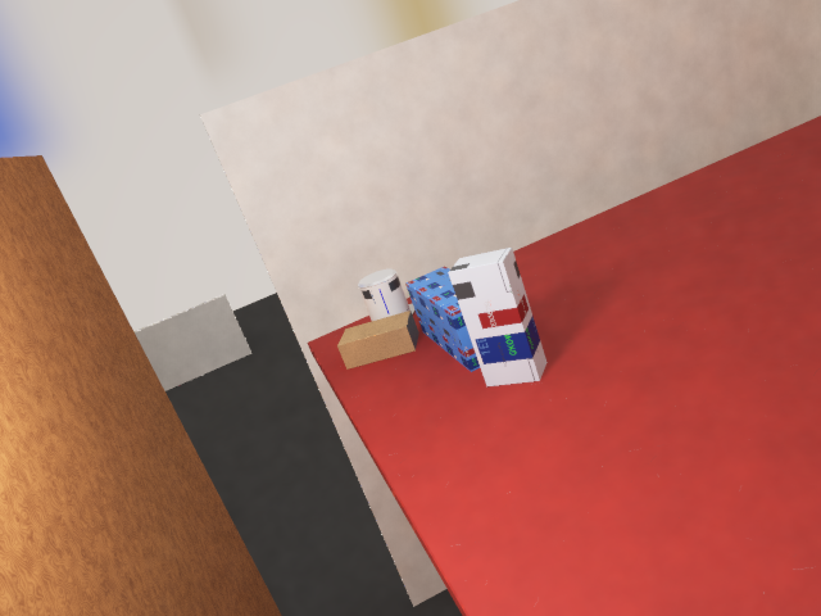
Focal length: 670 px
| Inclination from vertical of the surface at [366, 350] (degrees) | 0 deg |
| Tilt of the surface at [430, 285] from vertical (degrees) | 90 deg |
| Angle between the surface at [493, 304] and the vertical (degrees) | 0 deg |
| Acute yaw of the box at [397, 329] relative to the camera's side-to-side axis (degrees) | 6 deg |
